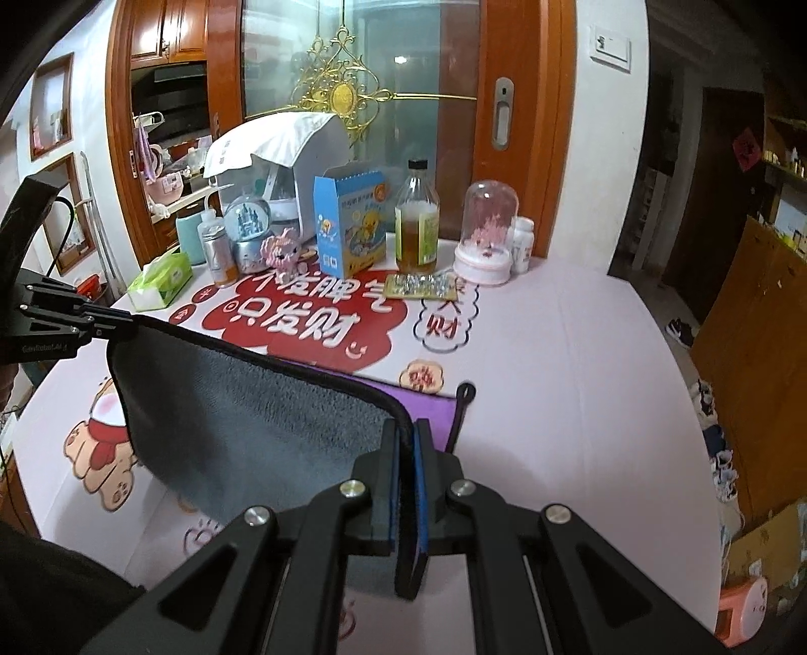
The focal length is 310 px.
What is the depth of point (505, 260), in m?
0.50
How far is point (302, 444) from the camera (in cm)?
15.5
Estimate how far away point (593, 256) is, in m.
0.58
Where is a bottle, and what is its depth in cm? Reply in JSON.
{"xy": [416, 203], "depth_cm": 45.4}
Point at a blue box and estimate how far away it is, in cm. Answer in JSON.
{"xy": [351, 194], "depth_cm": 43.9}
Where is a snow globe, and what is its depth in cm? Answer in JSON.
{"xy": [483, 260], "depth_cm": 49.4}
